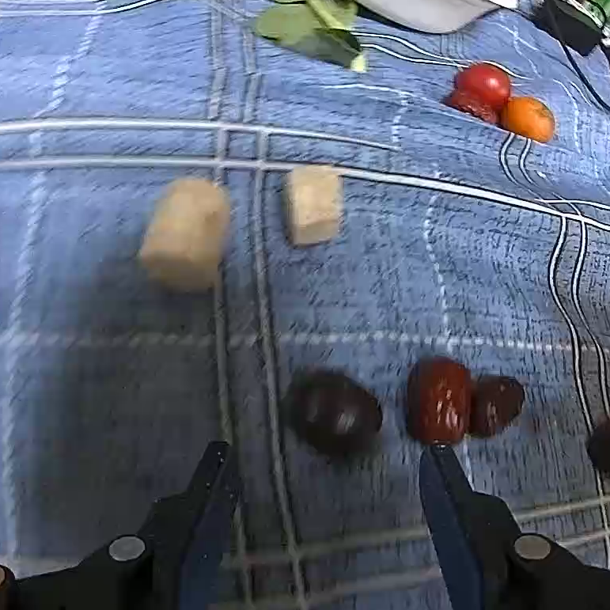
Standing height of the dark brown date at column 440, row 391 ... 1.5 cm
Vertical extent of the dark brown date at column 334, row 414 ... 1.5 cm
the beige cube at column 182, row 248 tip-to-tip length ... 3.6 cm
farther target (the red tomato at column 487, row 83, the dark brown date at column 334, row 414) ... The red tomato
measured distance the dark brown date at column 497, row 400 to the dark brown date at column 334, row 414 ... 6.2 cm
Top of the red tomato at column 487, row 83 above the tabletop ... 2.0 cm
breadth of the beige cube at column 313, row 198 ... 1.9 cm
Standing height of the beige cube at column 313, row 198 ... 2.5 cm
